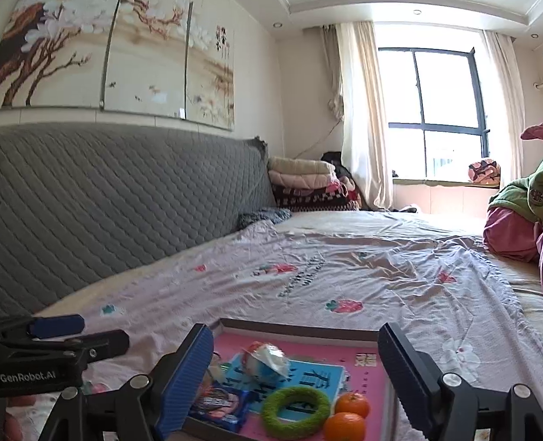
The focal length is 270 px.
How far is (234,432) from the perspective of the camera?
0.185 meters

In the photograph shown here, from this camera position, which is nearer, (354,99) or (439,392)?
(439,392)

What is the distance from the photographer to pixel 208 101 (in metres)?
1.717

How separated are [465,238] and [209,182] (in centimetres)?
121.3

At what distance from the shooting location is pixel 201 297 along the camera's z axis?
0.579m

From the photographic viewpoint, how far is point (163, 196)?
1072 mm

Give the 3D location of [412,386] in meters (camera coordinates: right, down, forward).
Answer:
(0.046, 0.054, 0.066)

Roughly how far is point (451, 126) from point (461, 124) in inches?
6.07

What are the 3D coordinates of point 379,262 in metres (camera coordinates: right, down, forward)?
(0.301, 0.113, 0.695)

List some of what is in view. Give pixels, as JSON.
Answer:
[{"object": "green ring", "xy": [295, 411]}]

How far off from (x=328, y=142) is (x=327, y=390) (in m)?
2.788

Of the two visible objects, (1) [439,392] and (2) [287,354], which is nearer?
(1) [439,392]

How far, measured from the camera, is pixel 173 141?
119.9cm

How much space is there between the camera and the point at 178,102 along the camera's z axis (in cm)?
144.7

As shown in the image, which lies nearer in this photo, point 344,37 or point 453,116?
point 344,37

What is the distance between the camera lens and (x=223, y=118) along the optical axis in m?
1.908

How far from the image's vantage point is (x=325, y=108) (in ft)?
9.020

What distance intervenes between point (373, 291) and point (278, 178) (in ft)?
5.307
